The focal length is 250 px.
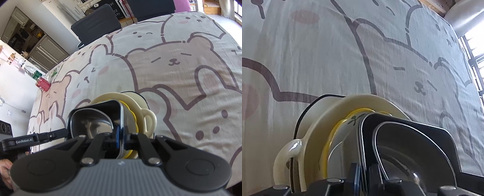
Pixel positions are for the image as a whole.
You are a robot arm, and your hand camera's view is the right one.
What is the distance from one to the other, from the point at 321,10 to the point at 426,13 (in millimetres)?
404

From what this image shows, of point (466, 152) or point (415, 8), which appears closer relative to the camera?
point (466, 152)

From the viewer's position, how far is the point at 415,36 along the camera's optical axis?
560 mm

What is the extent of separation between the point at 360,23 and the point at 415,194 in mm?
389

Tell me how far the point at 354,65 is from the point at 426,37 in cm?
30.1

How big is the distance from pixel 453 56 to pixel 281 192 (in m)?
0.684

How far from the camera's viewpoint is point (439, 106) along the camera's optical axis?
49.6cm

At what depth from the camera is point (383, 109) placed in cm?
27.6

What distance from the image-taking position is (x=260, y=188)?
0.211 meters

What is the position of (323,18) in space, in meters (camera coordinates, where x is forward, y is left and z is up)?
(0.377, 0.063, 0.127)

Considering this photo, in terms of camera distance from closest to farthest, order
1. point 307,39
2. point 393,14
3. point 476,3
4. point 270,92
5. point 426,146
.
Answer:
1. point 426,146
2. point 270,92
3. point 307,39
4. point 393,14
5. point 476,3

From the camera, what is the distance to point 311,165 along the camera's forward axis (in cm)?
19.5

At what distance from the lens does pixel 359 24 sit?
1.421ft

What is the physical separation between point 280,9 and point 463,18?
2763 millimetres

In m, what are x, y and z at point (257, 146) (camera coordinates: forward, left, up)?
(0.228, 0.106, -0.048)

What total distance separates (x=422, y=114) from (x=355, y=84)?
0.154 m

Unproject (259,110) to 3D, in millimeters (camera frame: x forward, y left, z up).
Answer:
(246, 110, -13)

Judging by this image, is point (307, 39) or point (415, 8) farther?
point (415, 8)

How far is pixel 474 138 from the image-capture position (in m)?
0.554

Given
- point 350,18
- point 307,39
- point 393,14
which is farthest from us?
point 393,14

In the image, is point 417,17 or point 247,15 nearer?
point 247,15

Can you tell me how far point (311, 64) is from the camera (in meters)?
0.321

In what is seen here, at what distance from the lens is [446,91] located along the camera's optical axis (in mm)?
550
